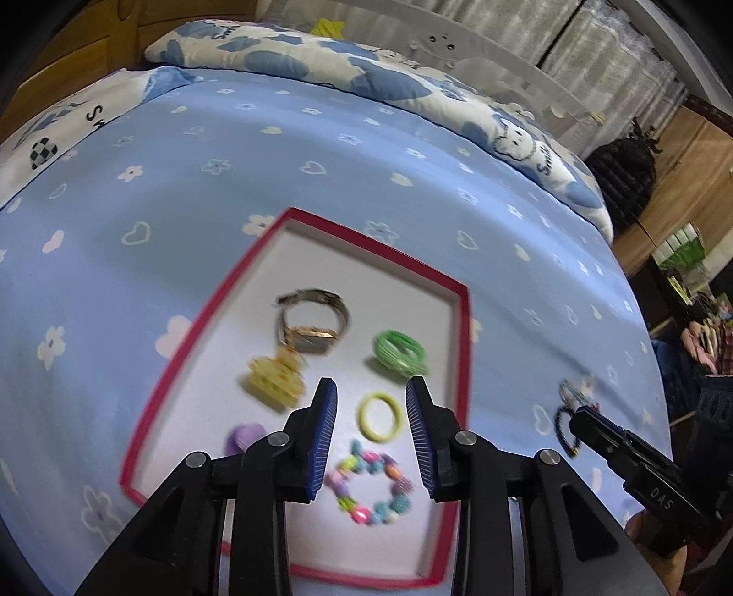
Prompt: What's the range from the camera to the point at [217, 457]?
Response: Close to 15.1 centimeters.

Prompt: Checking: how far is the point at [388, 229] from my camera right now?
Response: 34.7 centimeters, roughly.

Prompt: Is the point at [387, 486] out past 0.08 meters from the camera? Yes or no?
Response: Yes

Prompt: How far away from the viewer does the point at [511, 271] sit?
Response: Close to 40.5 centimeters.

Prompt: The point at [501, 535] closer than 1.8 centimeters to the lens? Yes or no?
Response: No

